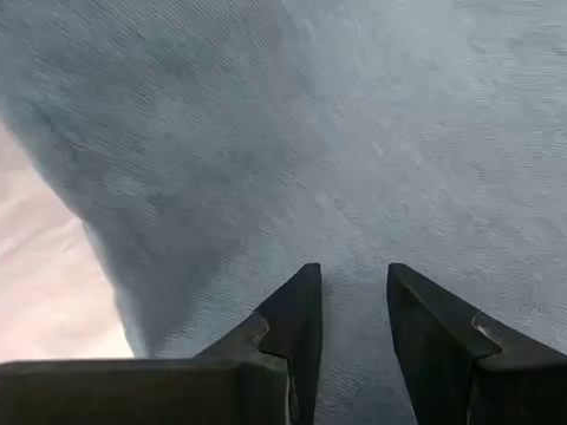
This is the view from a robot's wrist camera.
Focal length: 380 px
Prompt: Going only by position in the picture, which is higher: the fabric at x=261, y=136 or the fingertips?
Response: the fabric at x=261, y=136

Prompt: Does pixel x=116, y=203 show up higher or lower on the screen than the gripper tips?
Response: higher

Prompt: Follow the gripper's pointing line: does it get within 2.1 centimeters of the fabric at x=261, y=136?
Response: no

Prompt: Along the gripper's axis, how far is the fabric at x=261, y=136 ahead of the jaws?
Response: 0.048 meters

